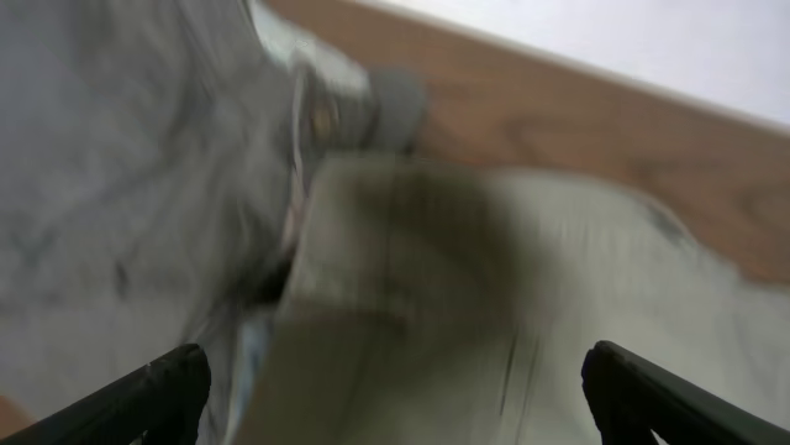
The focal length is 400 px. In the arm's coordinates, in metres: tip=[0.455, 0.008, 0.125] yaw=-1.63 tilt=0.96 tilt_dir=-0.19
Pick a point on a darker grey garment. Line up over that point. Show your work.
Darker grey garment: at (146, 94)
Spot straight below the gripper: (347, 404)
Error right in the image ≈ -0.126 m
Error up in the image ≈ 0.150 m
Image right, in the arm's axes = (cos(yaw), sin(yaw)) = (cos(-1.63), sin(-1.63)) = (-0.059, -0.998)
Image up, in the arm's axes = (-sin(yaw), cos(yaw)) = (0.998, -0.059)
Move = error right × image right + error up × image up = -0.126 × (-0.059, -0.998) + 0.150 × (0.998, -0.059) = (0.157, 0.117) m
Target = tip + move = (0.455, 0.008) + (0.157, 0.117) = (0.612, 0.125) m
Length of the move = √(0.157² + 0.117²) = 0.196 m
Already lined up (within 0.02 m)? 0.196 ≥ 0.02, so no
